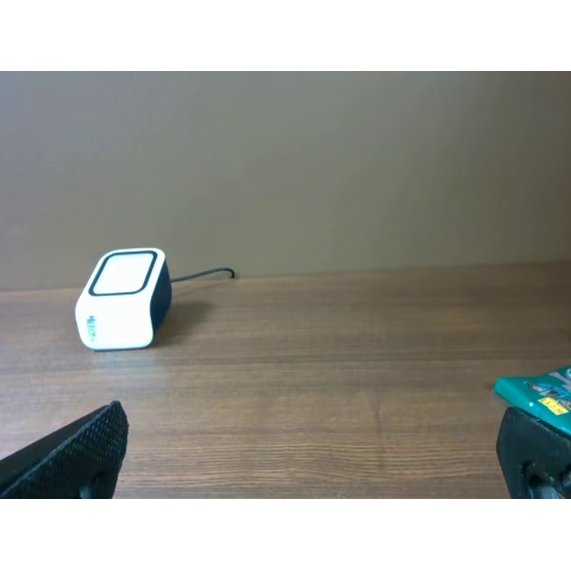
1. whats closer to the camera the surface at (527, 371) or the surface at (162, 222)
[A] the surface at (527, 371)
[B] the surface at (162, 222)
A
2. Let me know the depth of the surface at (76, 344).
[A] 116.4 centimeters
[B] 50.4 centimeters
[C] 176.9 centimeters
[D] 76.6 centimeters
B
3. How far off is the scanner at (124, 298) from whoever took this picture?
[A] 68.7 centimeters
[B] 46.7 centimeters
B
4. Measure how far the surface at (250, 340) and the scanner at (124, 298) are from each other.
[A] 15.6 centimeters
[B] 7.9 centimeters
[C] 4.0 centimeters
A
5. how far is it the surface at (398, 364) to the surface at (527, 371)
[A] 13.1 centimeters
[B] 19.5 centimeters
A
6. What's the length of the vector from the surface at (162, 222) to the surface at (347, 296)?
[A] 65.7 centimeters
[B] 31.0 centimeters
B
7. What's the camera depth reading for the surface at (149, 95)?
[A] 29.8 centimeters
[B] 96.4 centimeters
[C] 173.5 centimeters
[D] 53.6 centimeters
D
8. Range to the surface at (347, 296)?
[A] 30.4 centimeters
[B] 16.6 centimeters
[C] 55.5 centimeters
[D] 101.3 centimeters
C
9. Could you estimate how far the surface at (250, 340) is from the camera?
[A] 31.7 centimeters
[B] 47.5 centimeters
B
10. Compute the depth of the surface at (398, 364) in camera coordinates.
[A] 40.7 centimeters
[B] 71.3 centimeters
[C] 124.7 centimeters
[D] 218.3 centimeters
A
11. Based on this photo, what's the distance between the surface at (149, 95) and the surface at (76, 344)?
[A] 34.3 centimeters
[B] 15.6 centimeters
A
